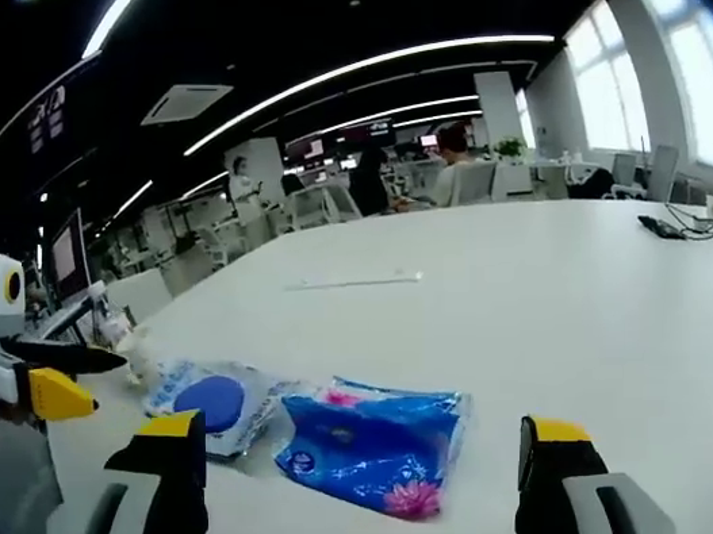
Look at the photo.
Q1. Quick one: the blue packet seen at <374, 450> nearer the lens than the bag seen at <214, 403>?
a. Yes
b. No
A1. a. Yes

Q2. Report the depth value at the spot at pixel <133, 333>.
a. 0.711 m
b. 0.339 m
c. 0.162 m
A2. b. 0.339 m

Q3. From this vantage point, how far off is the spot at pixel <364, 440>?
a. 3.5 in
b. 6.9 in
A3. b. 6.9 in

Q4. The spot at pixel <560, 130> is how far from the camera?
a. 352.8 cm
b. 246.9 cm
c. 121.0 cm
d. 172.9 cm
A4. a. 352.8 cm

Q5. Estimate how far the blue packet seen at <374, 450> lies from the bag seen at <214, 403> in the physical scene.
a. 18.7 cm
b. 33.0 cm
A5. a. 18.7 cm

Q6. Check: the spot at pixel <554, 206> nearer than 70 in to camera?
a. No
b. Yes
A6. b. Yes

